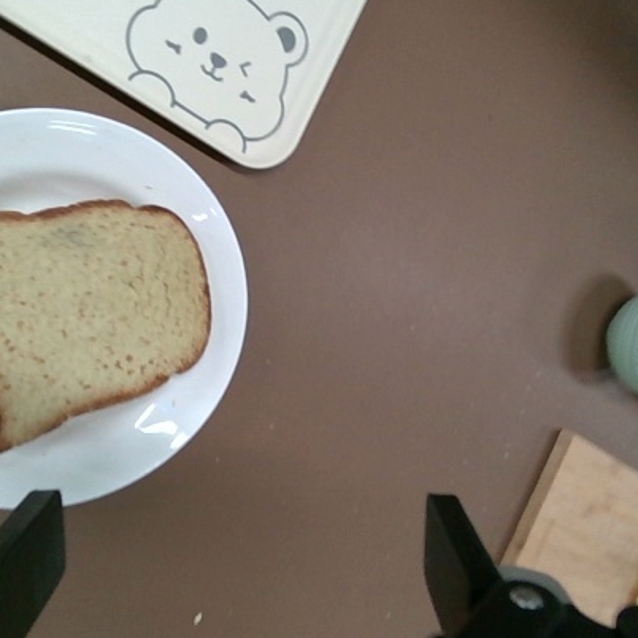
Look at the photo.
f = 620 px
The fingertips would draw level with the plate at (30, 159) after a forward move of 18.7 cm.
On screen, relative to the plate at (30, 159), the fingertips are lower.
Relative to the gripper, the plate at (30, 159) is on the left.
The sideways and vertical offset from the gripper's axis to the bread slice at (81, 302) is 9.8 cm to the left and 3.2 cm up.
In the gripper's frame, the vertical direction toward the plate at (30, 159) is up.
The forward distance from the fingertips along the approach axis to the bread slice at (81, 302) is 16.6 cm.
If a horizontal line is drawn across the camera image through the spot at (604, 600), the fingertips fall above it.
